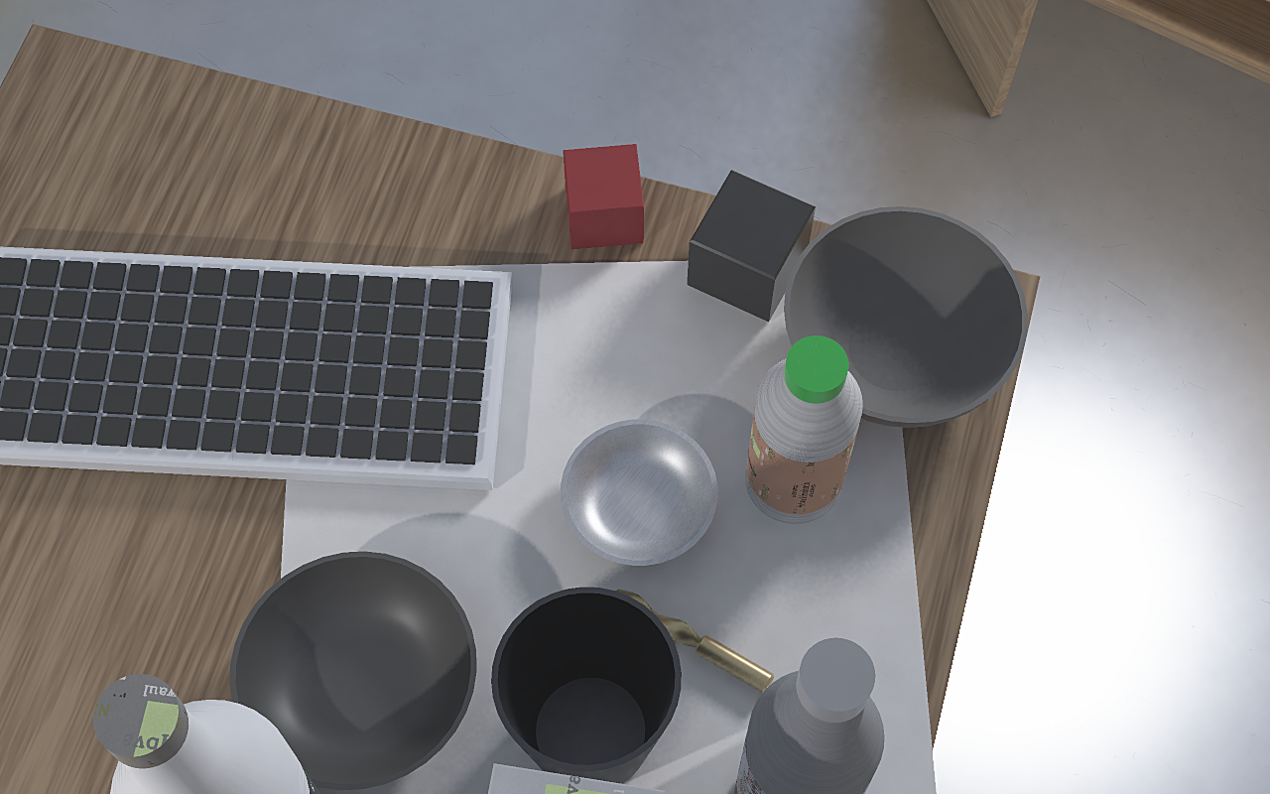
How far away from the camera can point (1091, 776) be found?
1.912 metres

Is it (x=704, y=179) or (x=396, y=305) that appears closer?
(x=396, y=305)

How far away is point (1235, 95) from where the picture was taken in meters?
2.262

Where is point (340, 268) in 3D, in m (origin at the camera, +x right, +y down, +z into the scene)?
(-0.167, -0.073, 1.063)

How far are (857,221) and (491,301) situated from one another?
21.0 cm

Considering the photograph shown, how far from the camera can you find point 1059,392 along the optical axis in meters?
2.095

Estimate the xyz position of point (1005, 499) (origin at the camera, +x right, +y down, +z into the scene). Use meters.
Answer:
(0.404, 0.112, 2.040)

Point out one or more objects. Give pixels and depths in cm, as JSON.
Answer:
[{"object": "bowl", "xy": [911, 312], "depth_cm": 106.3}, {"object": "block", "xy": [749, 244], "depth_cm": 102.6}]

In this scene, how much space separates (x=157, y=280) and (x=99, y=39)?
134.7 cm

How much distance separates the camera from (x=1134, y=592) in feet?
6.548

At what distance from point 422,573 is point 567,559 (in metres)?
0.083

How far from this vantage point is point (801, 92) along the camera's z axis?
2.263m

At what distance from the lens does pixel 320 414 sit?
1021 mm

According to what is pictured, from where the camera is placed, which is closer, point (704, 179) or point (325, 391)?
point (325, 391)

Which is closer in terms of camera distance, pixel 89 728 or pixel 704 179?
pixel 89 728

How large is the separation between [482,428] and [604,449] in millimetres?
68

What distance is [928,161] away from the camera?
222.2 cm

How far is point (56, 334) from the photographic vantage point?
41.01 inches
